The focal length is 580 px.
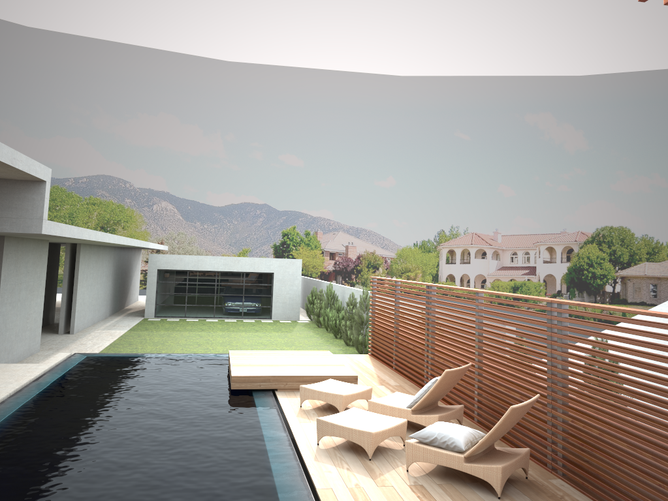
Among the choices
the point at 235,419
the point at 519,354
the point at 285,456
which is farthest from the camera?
the point at 235,419

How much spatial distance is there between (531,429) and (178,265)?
21.2 metres

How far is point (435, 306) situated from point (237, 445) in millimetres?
4069

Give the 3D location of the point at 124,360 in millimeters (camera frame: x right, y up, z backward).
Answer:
(-4077, -2129, -11438)

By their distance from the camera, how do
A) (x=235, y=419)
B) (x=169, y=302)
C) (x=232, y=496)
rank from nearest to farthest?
(x=232, y=496)
(x=235, y=419)
(x=169, y=302)

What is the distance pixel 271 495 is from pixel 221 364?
250 inches

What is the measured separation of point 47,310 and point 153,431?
1658 centimetres

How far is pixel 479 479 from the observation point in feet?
19.0

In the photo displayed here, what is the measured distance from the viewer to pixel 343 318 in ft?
67.9

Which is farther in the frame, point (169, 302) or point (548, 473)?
point (169, 302)

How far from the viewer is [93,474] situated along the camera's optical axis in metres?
5.58

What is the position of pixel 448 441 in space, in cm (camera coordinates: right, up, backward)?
(111, -183, -573)

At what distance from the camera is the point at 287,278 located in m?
26.6

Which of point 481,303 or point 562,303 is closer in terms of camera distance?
point 562,303

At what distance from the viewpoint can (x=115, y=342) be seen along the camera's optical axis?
17.8 meters

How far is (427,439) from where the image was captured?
19.2 feet

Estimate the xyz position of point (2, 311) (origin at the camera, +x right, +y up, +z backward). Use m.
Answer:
(-7.17, -1.31, -12.62)

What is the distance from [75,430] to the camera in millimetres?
6907

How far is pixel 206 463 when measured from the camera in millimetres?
5982

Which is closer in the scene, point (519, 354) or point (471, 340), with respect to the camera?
point (519, 354)

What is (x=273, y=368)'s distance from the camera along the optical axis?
32.2ft

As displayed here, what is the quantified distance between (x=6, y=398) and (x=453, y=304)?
652 cm

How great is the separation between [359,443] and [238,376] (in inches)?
130
